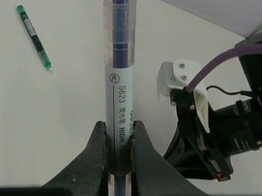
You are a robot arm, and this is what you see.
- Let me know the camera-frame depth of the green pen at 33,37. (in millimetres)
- 475 mm.
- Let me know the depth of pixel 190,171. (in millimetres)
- 424 mm.
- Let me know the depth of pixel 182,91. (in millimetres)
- 333 mm.
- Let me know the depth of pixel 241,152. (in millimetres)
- 379 mm.
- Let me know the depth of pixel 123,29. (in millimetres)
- 106 mm.
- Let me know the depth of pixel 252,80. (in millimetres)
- 365 mm.
